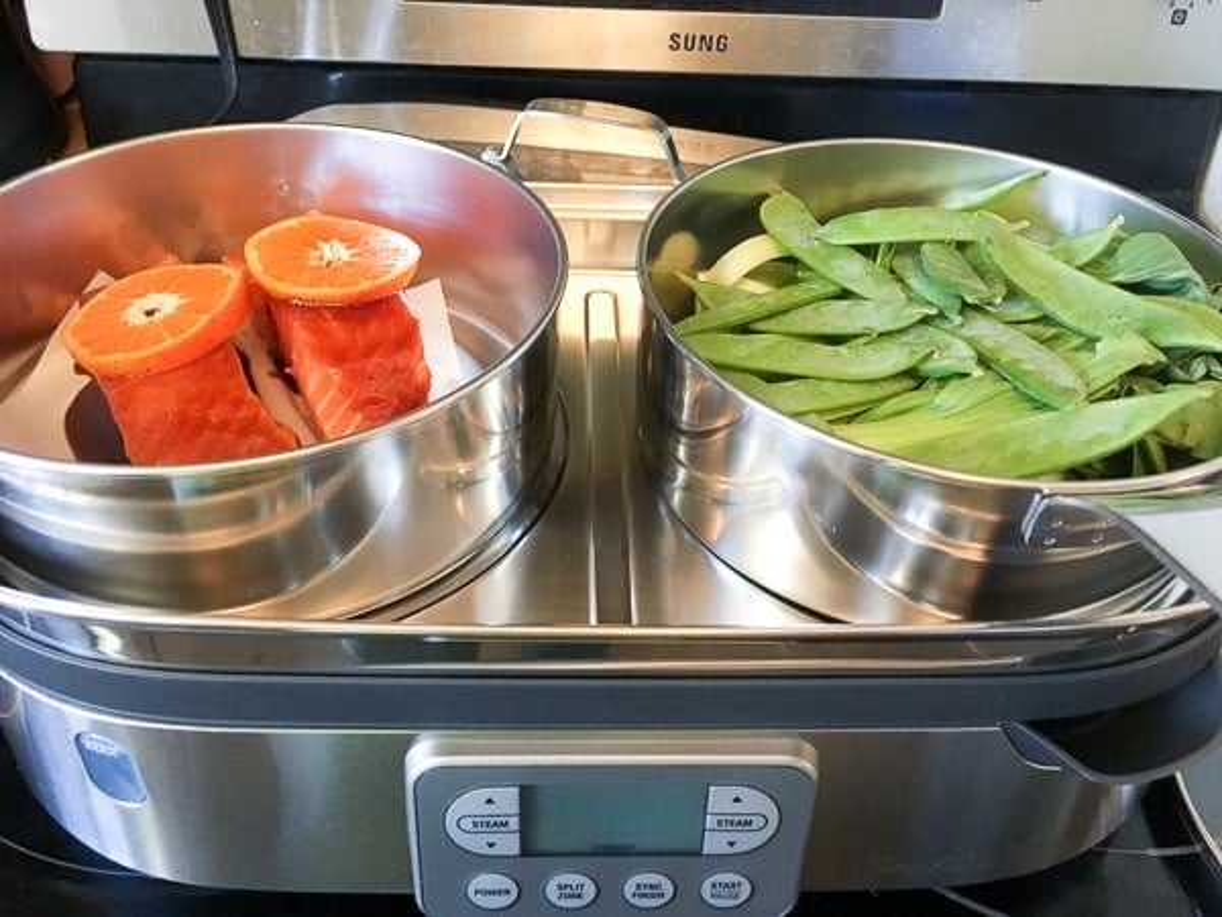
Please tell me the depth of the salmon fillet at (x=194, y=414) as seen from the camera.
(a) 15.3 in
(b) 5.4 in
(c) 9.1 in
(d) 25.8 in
d
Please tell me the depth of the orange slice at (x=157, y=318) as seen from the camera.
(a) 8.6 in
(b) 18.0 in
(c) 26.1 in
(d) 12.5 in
c
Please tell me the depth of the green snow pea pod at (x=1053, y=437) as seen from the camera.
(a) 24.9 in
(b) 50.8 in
a
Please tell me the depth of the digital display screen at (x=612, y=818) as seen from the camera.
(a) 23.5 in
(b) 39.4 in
a
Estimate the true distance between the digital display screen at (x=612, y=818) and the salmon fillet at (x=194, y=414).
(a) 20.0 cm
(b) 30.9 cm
a
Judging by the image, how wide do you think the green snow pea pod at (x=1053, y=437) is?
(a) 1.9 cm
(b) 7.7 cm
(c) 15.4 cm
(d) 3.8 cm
a
